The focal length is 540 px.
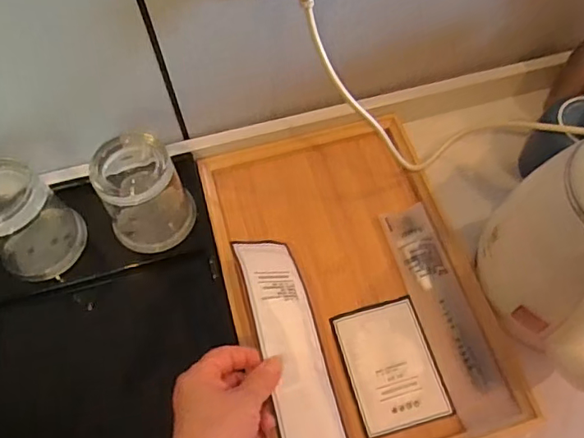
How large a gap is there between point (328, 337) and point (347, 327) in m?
0.018

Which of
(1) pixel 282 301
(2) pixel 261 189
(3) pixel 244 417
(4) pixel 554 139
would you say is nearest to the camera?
(3) pixel 244 417

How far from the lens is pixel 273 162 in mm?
569

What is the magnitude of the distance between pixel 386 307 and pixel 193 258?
0.605 feet

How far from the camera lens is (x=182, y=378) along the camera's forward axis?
15.23 inches

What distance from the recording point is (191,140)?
1.817ft

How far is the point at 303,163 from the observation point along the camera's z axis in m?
0.566

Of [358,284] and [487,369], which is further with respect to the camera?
[358,284]

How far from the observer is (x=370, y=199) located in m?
0.546

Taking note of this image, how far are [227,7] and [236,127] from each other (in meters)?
0.146

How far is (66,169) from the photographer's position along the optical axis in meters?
0.530

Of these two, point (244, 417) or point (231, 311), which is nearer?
point (244, 417)

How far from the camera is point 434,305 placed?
0.482 meters

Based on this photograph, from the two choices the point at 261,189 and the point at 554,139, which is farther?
the point at 261,189

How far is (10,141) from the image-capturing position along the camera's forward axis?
499mm

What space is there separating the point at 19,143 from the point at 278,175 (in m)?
0.247

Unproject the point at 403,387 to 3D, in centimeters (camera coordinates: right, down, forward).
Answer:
(9.4, 14.2, 45.3)

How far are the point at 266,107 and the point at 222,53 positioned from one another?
8.7 centimetres

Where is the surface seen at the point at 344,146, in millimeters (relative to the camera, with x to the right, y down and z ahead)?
(56, -77, 572)

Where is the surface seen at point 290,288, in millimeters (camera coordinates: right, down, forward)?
(-1, 60, 461)

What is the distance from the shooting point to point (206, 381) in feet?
1.249

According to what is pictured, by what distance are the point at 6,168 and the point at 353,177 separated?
317 mm

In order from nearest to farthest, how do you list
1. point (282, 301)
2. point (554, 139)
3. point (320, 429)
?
point (320, 429), point (282, 301), point (554, 139)
